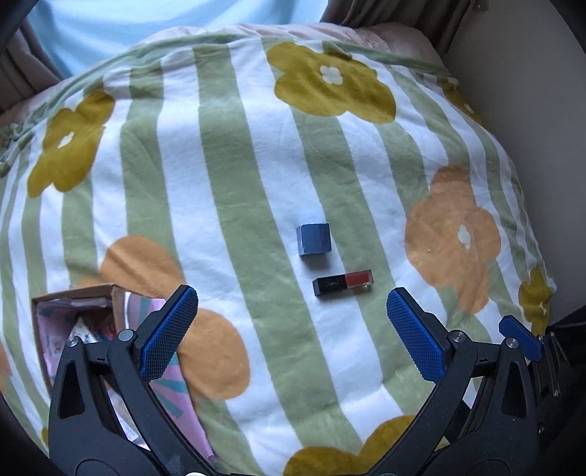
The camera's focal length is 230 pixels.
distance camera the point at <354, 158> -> about 32.7 cm
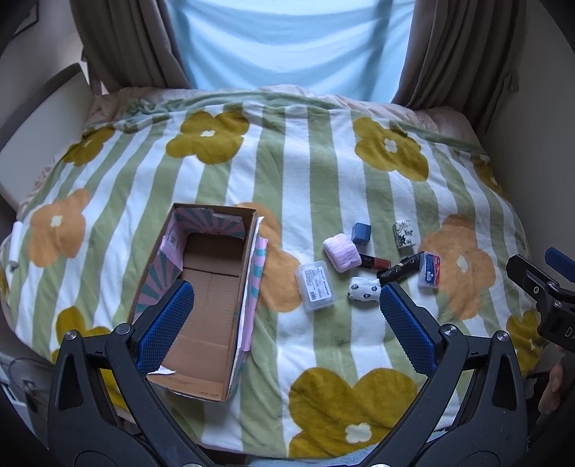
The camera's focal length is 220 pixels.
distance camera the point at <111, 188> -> about 51.9 cm
